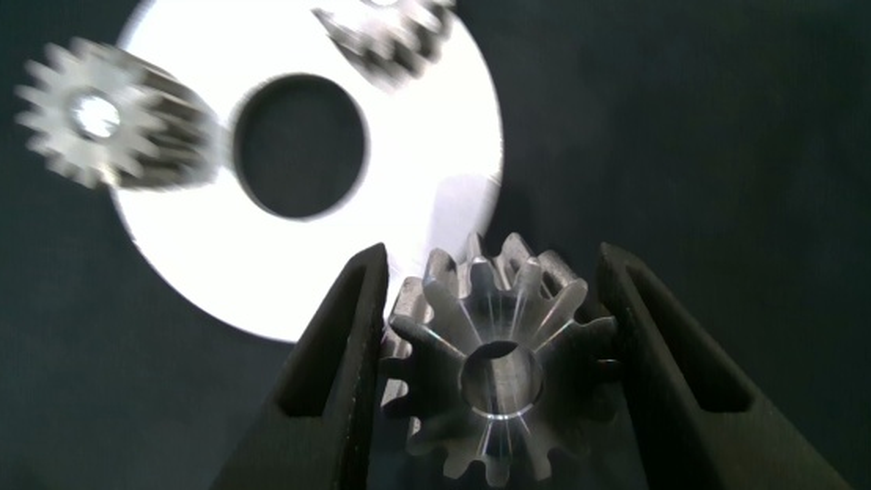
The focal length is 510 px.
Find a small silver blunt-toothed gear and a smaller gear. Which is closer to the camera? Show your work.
Small silver blunt-toothed gear: at (494, 363), depth ≈ 10.3 cm
Smaller gear: at (385, 32), depth ≈ 14.6 cm
Compare the depths: 10.3 < 14.6
Closer: small silver blunt-toothed gear
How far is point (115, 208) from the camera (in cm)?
18.9
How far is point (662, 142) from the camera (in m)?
0.177
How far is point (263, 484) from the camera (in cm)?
6.7
